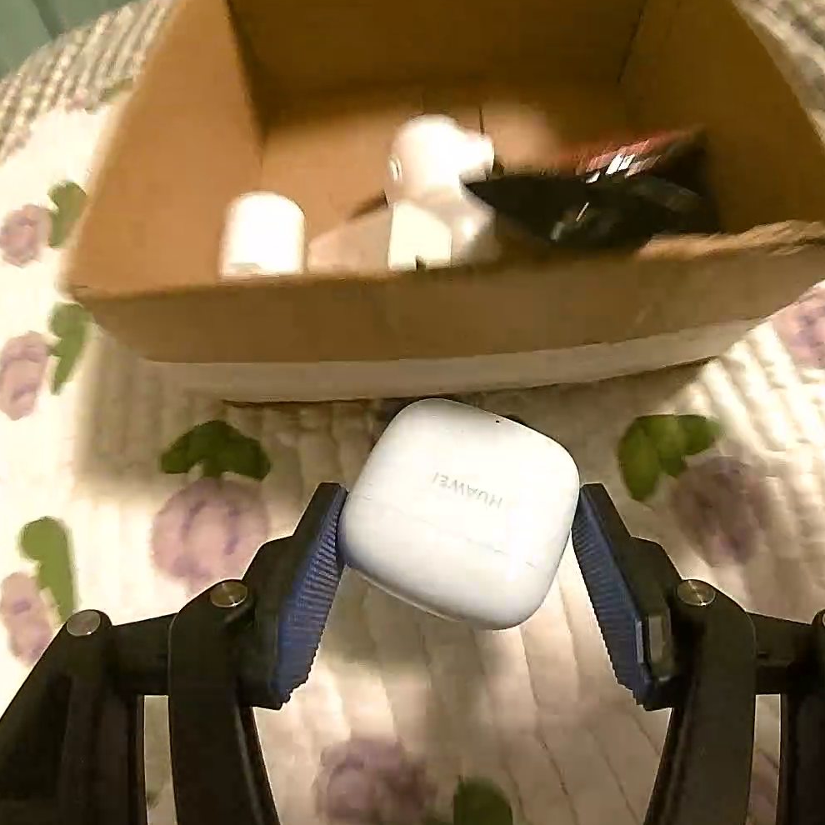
Can you confirm whether the white Huawei earbud case near [458, 515] is wider than 6 cm? Return JSON. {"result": false}
The white Huawei earbud case near [458, 515] is the goal; which way does the cardboard box near [555, 33] move relative to the camera: farther or closer? Return JSON. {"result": "closer"}
Direction in the image for moving the white Huawei earbud case near [458, 515] to the cardboard box near [555, 33]? Answer up or down. Return JSON. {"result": "up"}
